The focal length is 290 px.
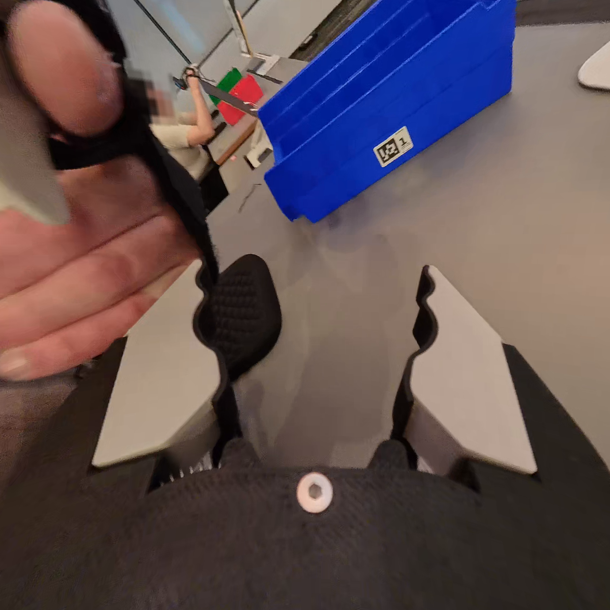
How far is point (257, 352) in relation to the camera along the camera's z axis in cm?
34.0

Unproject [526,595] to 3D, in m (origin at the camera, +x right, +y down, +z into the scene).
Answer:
(0.030, 0.039, 0.041)

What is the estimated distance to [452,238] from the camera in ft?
0.88

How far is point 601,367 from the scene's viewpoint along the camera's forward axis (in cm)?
17.2

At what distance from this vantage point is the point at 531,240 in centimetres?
22.6

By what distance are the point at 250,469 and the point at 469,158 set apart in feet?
1.16

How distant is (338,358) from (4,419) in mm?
225

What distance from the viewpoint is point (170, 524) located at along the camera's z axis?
4.8 centimetres

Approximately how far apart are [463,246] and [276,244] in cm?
26.2

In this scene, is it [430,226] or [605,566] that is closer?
[605,566]

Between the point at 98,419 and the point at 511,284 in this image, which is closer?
the point at 98,419

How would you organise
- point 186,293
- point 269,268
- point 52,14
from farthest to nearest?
point 269,268, point 186,293, point 52,14

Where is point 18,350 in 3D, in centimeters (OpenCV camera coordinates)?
(-11.0, 1.7, 11.8)

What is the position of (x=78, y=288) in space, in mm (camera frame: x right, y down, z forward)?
(-83, -6, 111)

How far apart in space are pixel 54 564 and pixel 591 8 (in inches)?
21.62

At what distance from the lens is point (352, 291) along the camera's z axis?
0.31 metres

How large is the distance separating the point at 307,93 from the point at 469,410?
0.52 m

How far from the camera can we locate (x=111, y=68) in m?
0.08

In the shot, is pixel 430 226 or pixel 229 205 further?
pixel 229 205

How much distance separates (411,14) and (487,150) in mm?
262

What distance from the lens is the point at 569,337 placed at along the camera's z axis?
0.19 meters

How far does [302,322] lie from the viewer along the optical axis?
0.34 meters

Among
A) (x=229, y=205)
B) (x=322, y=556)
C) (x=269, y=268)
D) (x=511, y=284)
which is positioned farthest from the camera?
(x=229, y=205)
